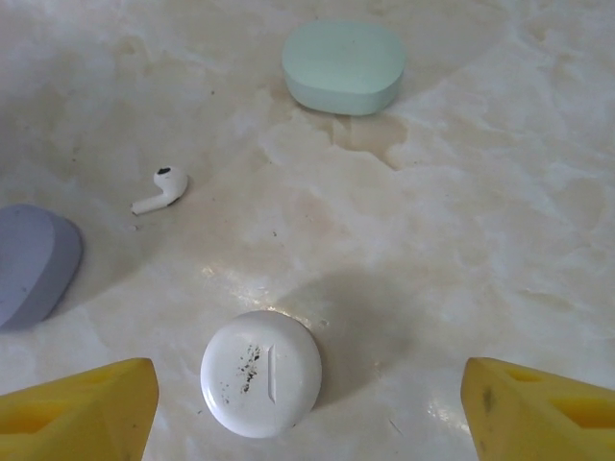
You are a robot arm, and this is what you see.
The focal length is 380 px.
* **width (the white round charging case near <261, 374>):** 50 mm
* **the mint case near <343, 67> real width:** 57 mm
* **closer: the white earbud near <171, 184> or the white round charging case near <261, 374>:** the white round charging case
* **viewer distance to the lilac case near <34, 261>:** 160 mm
